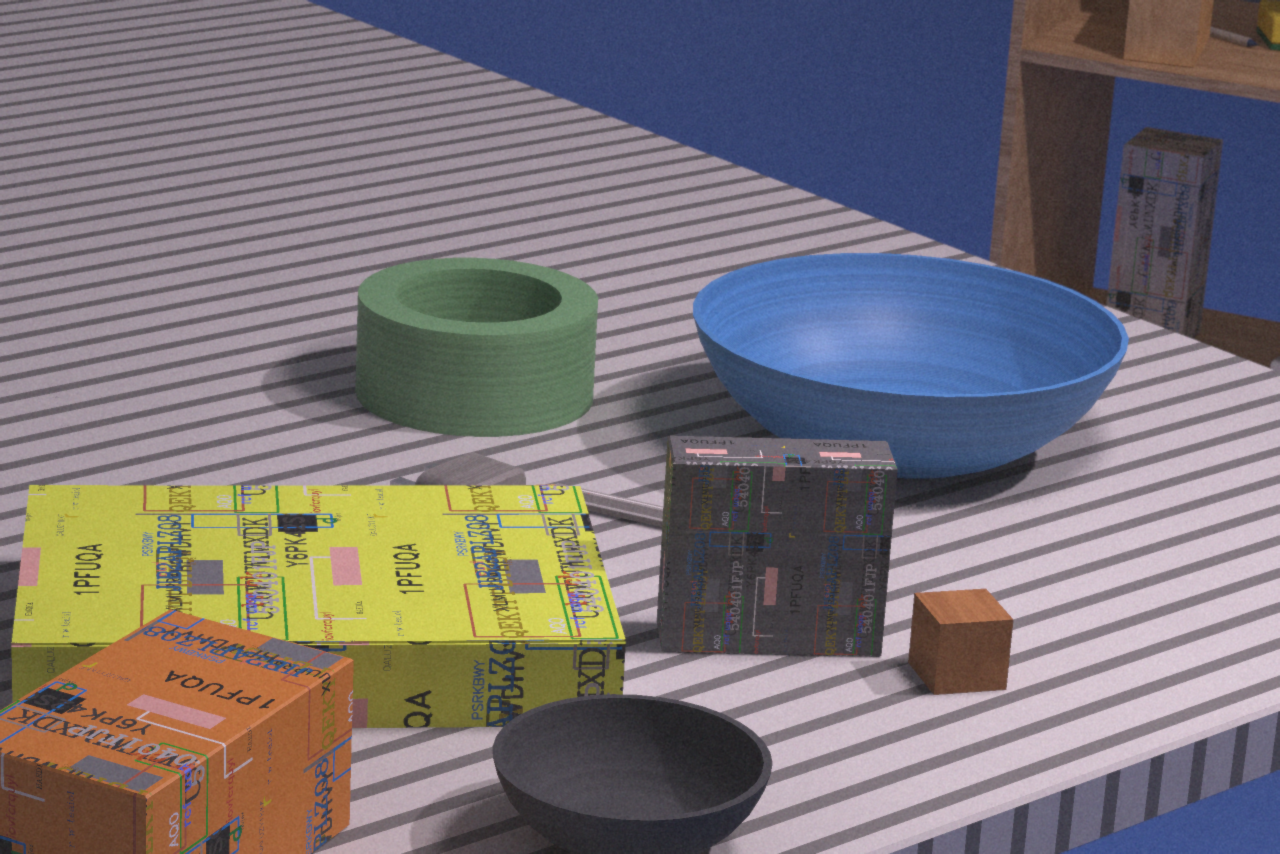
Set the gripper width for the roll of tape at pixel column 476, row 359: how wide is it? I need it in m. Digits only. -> 0.11
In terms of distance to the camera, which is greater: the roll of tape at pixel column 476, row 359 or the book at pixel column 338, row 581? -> roll of tape
